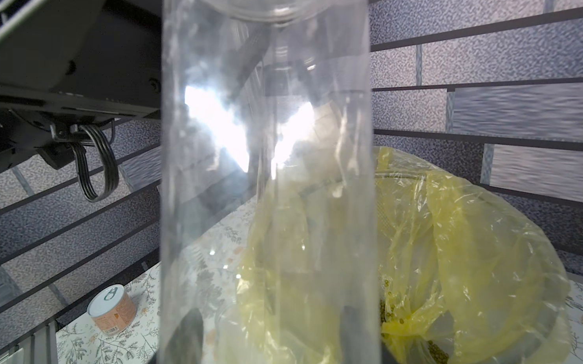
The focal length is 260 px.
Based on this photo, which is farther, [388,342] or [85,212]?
[85,212]

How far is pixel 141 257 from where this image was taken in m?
0.738

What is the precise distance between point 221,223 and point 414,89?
604 mm

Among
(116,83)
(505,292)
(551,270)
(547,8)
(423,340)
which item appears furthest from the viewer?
(547,8)

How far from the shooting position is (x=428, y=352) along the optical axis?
348mm

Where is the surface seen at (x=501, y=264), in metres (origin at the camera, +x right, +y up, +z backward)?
(0.183, -0.068, -0.252)

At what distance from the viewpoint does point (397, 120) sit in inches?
24.42

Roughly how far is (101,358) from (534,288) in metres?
0.678

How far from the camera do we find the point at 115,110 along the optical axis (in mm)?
105

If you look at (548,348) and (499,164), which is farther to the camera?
(499,164)

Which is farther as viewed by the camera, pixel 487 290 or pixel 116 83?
pixel 487 290

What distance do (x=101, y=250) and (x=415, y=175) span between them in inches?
29.32

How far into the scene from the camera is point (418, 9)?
1.629 ft

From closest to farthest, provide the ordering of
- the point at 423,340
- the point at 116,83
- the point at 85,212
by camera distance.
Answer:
the point at 116,83 < the point at 423,340 < the point at 85,212

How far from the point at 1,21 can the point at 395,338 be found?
0.425 metres

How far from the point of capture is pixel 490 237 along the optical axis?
0.265 meters

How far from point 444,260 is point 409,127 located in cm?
37.0

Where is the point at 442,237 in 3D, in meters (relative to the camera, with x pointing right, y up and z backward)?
(0.162, -0.056, -0.305)

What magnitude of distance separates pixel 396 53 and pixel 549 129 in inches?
10.91

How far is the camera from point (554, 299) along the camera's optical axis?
0.185 m

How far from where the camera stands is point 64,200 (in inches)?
22.59

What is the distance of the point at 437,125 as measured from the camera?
569mm

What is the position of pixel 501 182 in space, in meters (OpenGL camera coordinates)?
(0.396, 0.001, -0.540)
